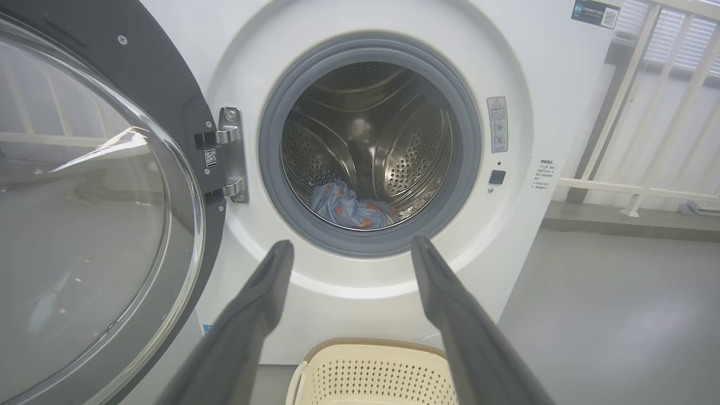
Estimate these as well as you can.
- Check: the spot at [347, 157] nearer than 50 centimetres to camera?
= Nope
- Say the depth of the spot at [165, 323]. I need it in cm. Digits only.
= 26.0
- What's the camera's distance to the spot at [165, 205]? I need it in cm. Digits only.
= 30.1
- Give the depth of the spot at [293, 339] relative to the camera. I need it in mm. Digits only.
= 545
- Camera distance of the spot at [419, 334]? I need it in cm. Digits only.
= 54.4
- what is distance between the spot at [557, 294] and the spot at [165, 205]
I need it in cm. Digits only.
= 105.5
